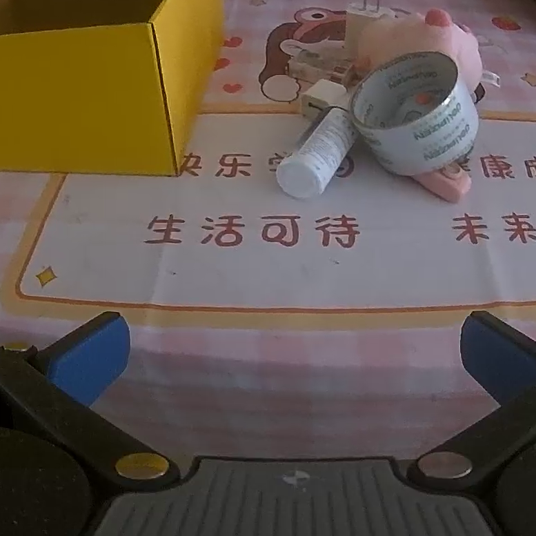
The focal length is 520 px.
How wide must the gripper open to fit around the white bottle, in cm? Looks like 2.9 cm.
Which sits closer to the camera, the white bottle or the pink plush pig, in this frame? The white bottle is closer to the camera.
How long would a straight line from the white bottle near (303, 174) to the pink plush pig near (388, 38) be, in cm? Around 15.8 cm, point to point.
